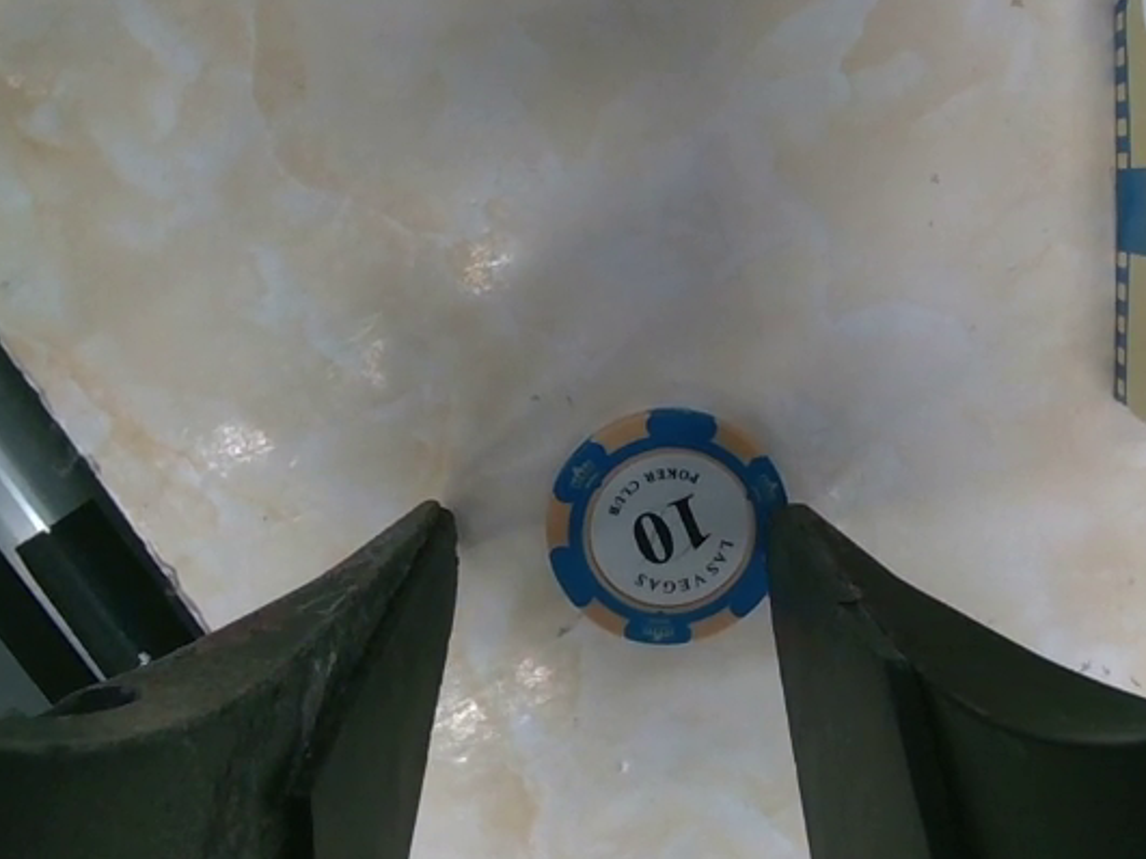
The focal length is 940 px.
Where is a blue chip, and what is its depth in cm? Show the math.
Pixel: (667, 493)
Edge pixels: (638, 639), (686, 411)
Size in the image = sqrt((686 - 638)^2 + (639 - 411)^2) = 233 px
Real size: about 4.0 cm
Depth = focal length * real size / size in the image = 940 * 4.0 / 233 = 16.1 cm
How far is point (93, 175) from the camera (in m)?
0.14
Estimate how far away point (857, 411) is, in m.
0.15
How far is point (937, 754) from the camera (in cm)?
6.9
